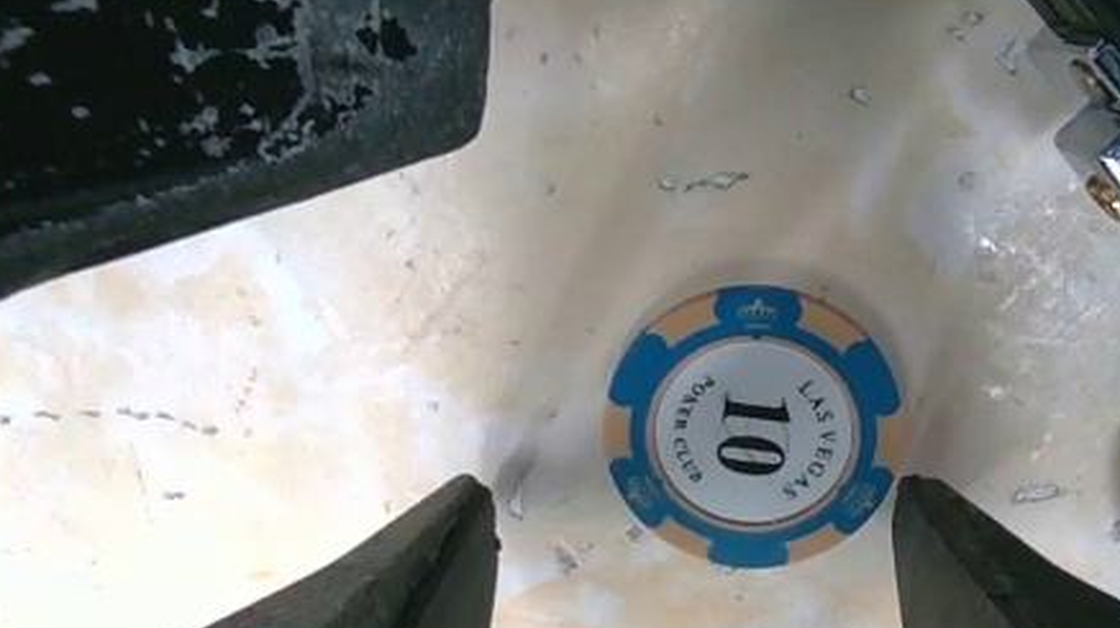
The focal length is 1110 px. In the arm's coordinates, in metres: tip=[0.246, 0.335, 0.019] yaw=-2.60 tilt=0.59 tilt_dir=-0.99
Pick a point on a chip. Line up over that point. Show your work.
Chip: pixel (754, 393)
Where the gripper would land: (700, 484)
Error right in the image ≈ 0.007 m
Error up in the image ≈ 0.013 m
Image right, in the arm's axes = (cos(yaw), sin(yaw)) = (cos(-2.60), sin(-2.60)) = (-0.857, -0.516)
Image up, in the arm's axes = (-sin(yaw), cos(yaw)) = (0.516, -0.857)
Move = error right × image right + error up × image up = 0.007 × (-0.857, -0.516) + 0.013 × (0.516, -0.857) = (0.001, -0.015) m
Goal = tip + move = (0.246, 0.335) + (0.001, -0.015) = (0.247, 0.320) m
Distance to move = √(0.001² + (-0.015)²) = 0.015 m
Lined up before the move (within 0.02 m)? 0.015 < 0.02, so yes
